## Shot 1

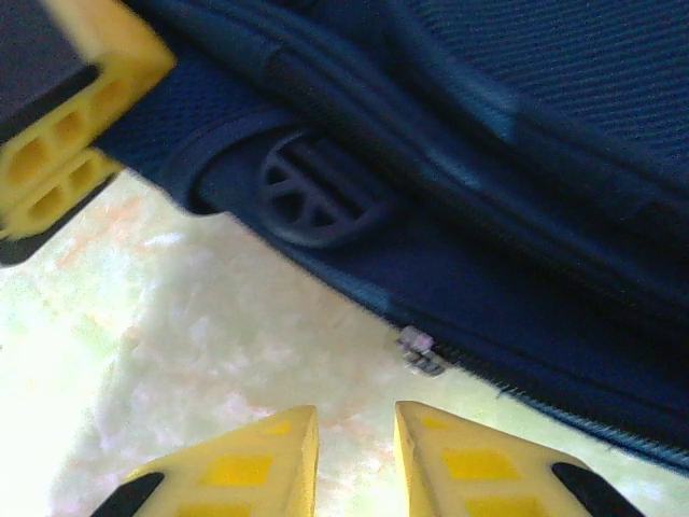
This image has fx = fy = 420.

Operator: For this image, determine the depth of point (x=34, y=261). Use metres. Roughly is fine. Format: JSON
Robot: {"estimate_m": 0.29}
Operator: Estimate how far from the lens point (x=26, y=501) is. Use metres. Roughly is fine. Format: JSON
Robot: {"estimate_m": 0.24}
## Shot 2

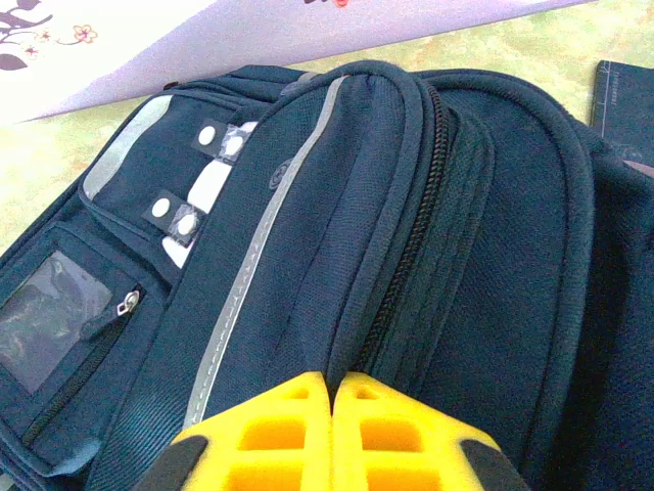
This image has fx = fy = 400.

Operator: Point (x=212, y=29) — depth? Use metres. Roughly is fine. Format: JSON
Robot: {"estimate_m": 0.40}
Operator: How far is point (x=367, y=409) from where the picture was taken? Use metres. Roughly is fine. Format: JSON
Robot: {"estimate_m": 0.07}
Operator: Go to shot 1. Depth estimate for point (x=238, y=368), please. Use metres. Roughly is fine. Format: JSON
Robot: {"estimate_m": 0.22}
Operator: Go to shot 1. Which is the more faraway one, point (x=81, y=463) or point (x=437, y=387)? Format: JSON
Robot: {"estimate": "point (x=81, y=463)"}
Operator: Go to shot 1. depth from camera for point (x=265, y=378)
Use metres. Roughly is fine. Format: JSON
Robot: {"estimate_m": 0.21}
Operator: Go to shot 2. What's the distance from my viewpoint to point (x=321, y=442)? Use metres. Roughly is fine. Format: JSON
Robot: {"estimate_m": 0.06}
